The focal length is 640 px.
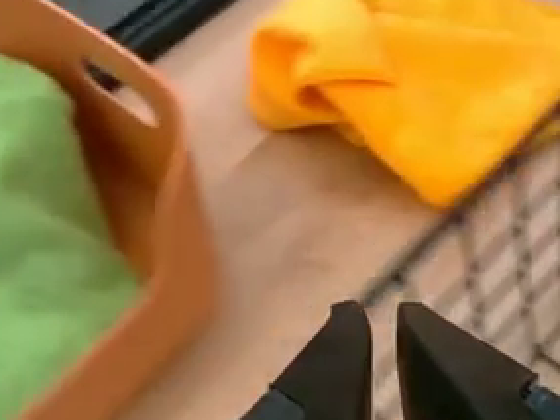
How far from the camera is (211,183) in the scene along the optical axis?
393 mm

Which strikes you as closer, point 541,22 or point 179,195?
point 179,195

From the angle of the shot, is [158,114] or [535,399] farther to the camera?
[158,114]

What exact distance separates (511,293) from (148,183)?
0.683ft

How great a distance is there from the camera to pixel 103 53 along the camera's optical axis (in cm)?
30.3

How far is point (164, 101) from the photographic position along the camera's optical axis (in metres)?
0.276

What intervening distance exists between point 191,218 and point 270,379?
0.101m

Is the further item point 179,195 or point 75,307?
point 75,307

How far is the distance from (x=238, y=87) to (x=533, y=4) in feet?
0.646

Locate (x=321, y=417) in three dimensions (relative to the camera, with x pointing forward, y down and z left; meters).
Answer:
(0.066, 0.022, -0.004)

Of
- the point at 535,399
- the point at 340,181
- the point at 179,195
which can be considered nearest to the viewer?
the point at 535,399

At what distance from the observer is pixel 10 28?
0.341 meters

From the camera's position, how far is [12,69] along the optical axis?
33.4 centimetres

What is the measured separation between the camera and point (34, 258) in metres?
0.309

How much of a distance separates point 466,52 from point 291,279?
0.163 meters

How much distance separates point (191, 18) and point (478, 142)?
240 mm

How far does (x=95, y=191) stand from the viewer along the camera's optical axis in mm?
354

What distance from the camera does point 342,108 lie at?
33.8 cm

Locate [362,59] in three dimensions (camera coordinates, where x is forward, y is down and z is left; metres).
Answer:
(0.336, -0.079, -0.044)

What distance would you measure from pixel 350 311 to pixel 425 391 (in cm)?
2.0

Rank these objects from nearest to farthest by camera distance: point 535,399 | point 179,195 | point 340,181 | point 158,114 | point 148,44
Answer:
1. point 535,399
2. point 179,195
3. point 158,114
4. point 340,181
5. point 148,44

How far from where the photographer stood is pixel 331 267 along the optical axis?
13.64 inches

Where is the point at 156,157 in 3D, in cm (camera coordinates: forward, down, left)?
(33.6, -2.7, 6.3)
